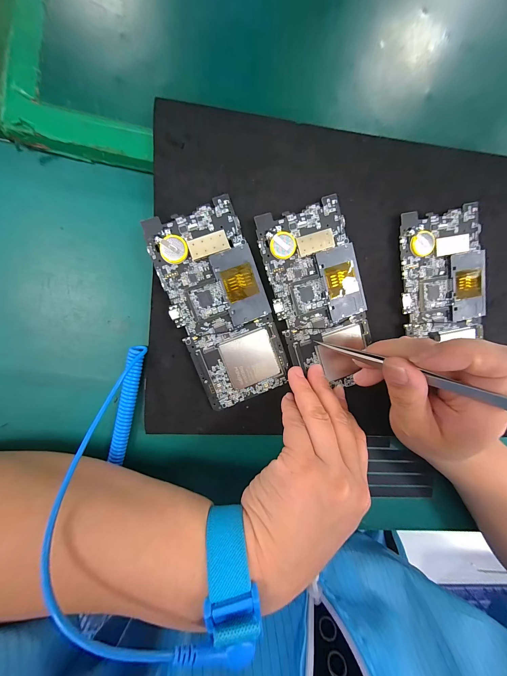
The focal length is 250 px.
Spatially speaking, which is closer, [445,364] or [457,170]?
[445,364]

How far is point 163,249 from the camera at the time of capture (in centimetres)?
18.3

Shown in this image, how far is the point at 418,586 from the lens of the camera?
18.7 centimetres

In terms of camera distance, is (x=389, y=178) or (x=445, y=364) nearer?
(x=445, y=364)

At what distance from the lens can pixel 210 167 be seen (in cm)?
18.5

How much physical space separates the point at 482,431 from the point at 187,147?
0.263 metres

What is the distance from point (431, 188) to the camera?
204mm

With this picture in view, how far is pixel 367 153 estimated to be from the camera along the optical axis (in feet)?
0.633

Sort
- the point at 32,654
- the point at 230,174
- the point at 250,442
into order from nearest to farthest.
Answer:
the point at 32,654 → the point at 230,174 → the point at 250,442

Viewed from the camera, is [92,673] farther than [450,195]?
No

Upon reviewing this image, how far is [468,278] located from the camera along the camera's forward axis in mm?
212

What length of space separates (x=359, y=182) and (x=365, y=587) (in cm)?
30.5

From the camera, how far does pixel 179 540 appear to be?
0.131m

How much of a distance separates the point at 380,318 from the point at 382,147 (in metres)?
0.136

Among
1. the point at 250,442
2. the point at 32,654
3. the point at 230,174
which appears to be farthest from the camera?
the point at 250,442

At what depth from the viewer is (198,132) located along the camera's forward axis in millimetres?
178

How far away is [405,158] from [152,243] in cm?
21.2

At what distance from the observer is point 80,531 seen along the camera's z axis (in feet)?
0.415

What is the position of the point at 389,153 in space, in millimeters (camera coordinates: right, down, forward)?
(108, -147, 196)

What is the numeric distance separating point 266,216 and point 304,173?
0.146ft

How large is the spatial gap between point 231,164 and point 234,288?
0.301ft

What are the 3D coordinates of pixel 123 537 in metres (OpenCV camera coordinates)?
(-0.068, 0.105, 0.130)

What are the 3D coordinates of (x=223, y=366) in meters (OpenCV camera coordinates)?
(-0.025, 0.023, 0.202)
